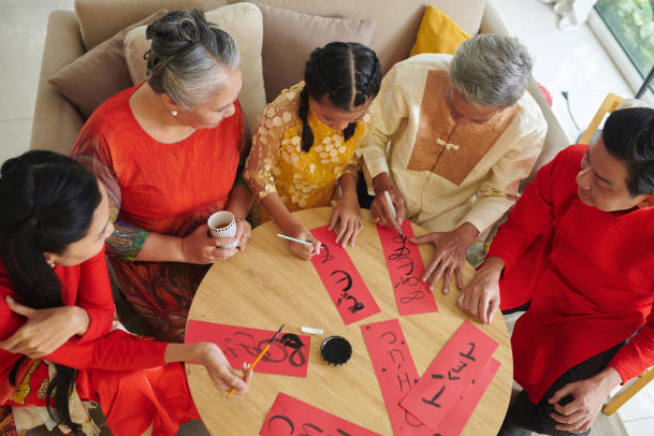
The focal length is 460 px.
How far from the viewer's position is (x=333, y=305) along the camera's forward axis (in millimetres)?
1340

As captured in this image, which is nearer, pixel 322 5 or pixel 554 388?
pixel 554 388

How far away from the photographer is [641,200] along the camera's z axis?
4.10 ft

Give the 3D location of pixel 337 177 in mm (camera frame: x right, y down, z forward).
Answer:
(41, -153, 1749)

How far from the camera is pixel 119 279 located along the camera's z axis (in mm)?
1666

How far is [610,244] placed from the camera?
1430 mm

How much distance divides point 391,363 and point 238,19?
1.42 meters

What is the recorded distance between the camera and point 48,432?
1682mm

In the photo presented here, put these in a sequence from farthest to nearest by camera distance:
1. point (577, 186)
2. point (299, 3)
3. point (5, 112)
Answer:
point (5, 112) → point (299, 3) → point (577, 186)

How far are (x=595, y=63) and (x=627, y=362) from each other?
9.54ft

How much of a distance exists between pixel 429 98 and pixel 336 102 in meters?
0.45

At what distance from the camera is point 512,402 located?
1809 mm

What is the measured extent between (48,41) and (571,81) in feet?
10.9

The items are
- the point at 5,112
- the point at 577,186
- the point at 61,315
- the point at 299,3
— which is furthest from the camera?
the point at 5,112

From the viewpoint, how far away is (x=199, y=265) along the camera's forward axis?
1676 mm

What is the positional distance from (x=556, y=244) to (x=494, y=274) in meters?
0.31

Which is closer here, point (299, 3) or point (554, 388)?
point (554, 388)

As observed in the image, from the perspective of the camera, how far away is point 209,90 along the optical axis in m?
1.22

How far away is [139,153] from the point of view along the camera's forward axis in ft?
4.39

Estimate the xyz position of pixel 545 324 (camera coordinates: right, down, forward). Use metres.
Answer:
(0.76, 0.37, 1.60)

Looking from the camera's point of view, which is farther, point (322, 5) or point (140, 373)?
point (322, 5)

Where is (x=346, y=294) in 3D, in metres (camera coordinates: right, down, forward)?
(0.06, 0.23, 1.37)

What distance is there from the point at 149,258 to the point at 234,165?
41 cm
